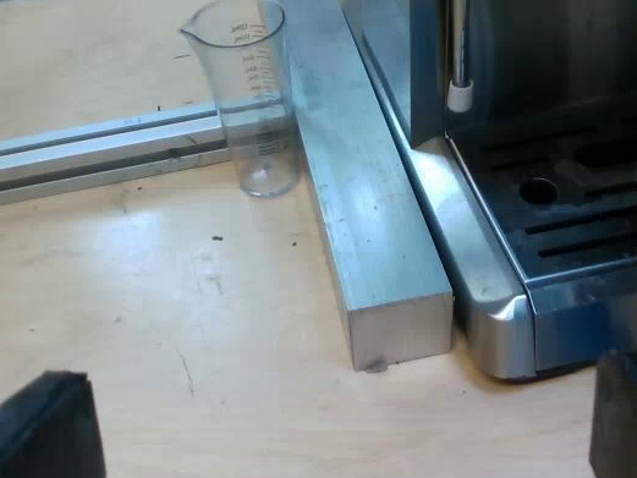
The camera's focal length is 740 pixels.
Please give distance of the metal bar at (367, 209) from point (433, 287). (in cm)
6.2
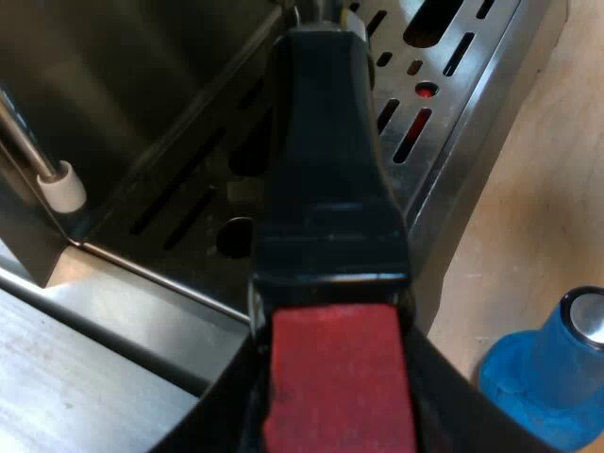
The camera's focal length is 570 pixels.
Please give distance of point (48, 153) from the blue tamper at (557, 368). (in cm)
18.6
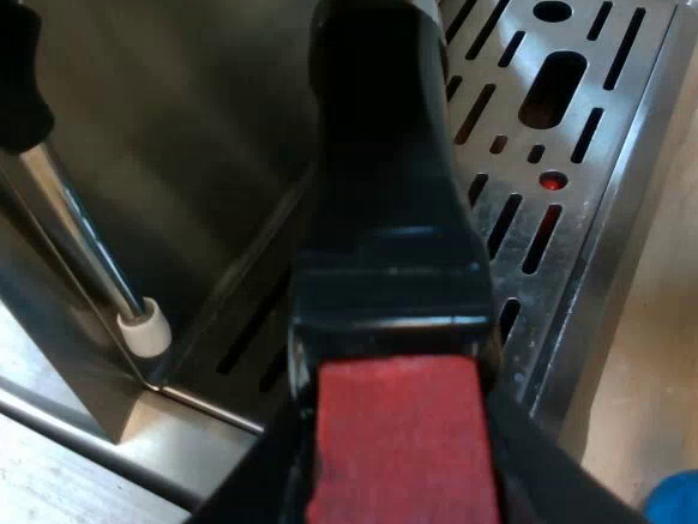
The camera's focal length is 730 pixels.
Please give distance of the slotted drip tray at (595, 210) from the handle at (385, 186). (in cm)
19.4
